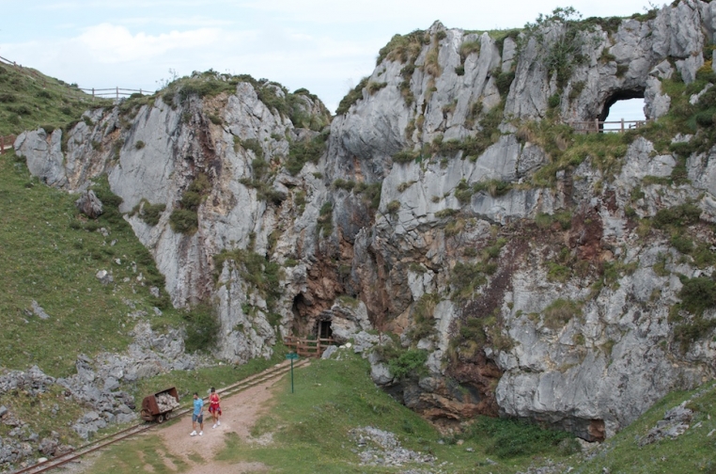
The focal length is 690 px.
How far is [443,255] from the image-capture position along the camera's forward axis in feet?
118

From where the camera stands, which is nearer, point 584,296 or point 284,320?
point 584,296

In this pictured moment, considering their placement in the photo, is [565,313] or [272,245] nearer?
[565,313]

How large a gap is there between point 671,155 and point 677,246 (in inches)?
187

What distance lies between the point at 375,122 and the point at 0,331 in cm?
2279

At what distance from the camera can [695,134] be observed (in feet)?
102

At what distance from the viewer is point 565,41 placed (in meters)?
36.7

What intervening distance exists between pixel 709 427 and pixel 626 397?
680 centimetres

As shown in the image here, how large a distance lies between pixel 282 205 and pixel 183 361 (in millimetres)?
12747

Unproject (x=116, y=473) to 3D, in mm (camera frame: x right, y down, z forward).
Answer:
(-8828, 8622, 24999)

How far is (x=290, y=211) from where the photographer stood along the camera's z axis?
1746 inches

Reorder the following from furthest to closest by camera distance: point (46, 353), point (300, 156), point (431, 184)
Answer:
point (300, 156), point (431, 184), point (46, 353)

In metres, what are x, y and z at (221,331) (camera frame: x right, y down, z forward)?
(-7.66, 5.29, 38.42)

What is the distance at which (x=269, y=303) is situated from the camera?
4122cm

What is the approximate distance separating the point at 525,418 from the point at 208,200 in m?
22.7

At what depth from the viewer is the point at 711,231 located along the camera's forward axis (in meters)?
29.2

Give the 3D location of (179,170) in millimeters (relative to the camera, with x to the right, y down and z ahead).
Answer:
(-11368, -4207, 43511)

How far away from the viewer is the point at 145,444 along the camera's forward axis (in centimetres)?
2792

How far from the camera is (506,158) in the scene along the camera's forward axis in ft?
117

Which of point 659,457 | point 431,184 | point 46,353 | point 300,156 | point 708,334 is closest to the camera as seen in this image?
point 659,457

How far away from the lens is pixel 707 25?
34.0 meters

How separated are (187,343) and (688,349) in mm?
24732
